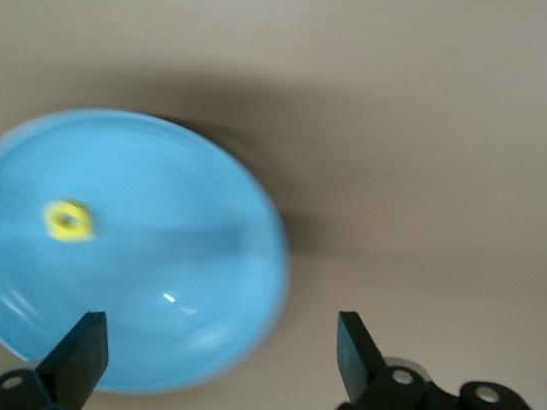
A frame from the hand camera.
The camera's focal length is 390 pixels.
(1) Are my fingertips within 9 in of the blue plate @ <216, 259>? Format: JSON
Solution: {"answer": true}
